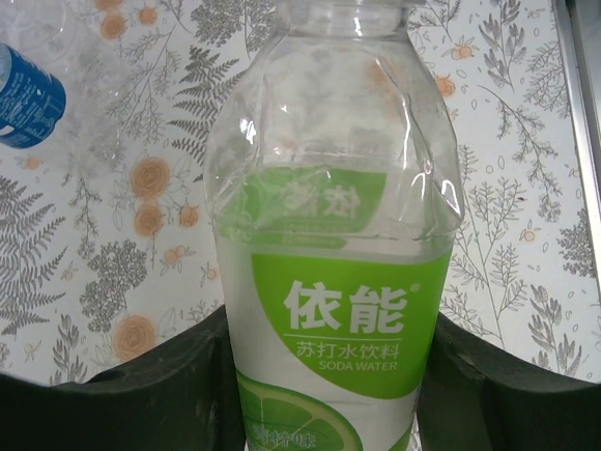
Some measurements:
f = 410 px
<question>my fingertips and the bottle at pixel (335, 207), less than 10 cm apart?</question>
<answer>Yes.</answer>
